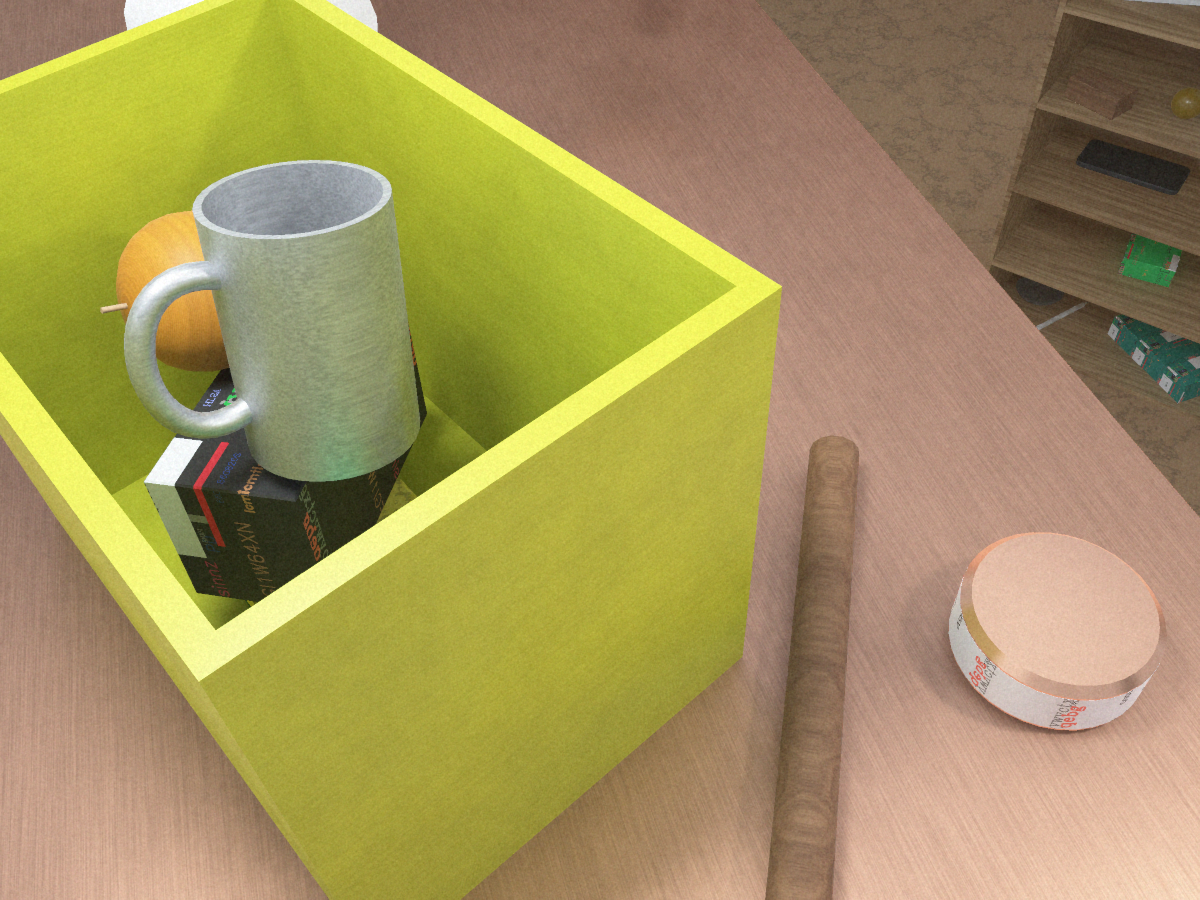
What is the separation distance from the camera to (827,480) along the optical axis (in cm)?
54.0

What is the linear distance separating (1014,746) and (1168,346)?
1.443m

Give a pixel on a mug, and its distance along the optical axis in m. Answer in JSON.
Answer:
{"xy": [295, 320], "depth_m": 0.384}

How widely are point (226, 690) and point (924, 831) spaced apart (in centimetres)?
30.3

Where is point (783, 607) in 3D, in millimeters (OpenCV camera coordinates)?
(86, 74, 523)

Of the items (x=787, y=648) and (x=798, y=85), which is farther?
(x=798, y=85)

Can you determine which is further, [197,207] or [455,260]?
[455,260]

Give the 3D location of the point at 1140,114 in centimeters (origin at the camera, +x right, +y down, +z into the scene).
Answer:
(71.7, -44.5, 147.2)

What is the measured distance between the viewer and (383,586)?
287 mm

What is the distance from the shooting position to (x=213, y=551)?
18.47 inches

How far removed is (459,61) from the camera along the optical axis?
0.862 meters

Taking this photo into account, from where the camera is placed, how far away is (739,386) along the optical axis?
1.176 ft

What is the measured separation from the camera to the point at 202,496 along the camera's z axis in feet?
1.455

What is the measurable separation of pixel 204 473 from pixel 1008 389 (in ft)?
1.374

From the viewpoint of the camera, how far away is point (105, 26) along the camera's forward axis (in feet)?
3.027

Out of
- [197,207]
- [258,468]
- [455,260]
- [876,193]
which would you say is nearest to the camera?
[197,207]

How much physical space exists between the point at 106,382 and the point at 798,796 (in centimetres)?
37.6

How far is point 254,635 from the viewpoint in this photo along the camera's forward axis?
266 millimetres
